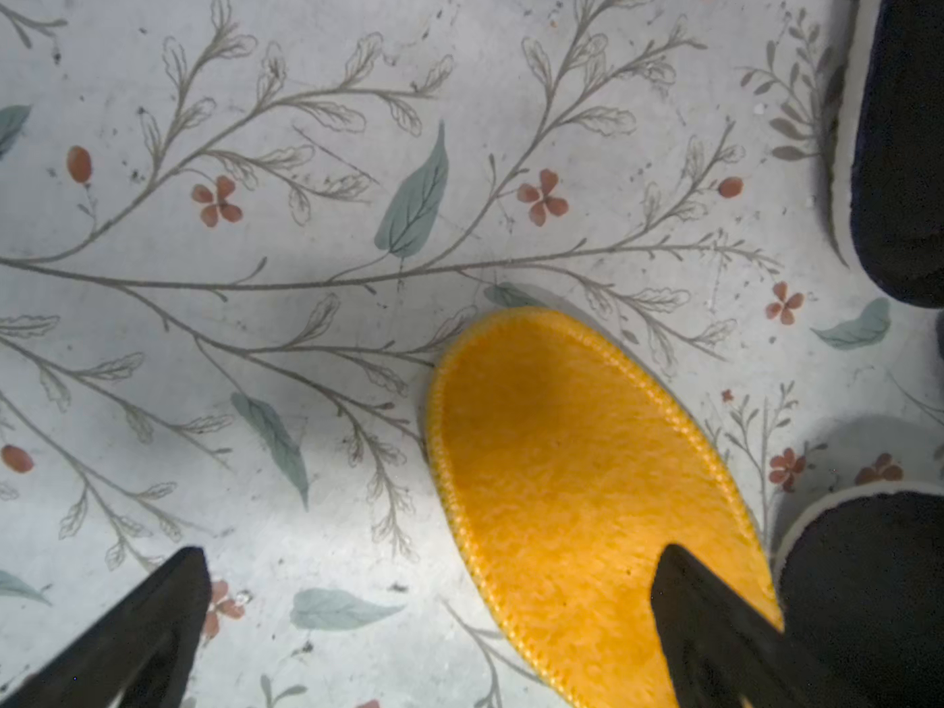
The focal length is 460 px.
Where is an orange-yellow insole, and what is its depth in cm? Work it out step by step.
Position in the image: (579, 472)
Edges: (479, 589), (699, 432)
Span in pixels = sqrt((699 - 479)^2 + (589 - 432)^2) = 270 px
Actual span: about 7.8 cm
Depth = focal length * actual span / span in pixels = 460 * 7.8 / 270 = 13.3 cm
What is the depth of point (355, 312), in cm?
12.4
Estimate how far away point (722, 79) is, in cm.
13.2
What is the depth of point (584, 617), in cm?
13.5
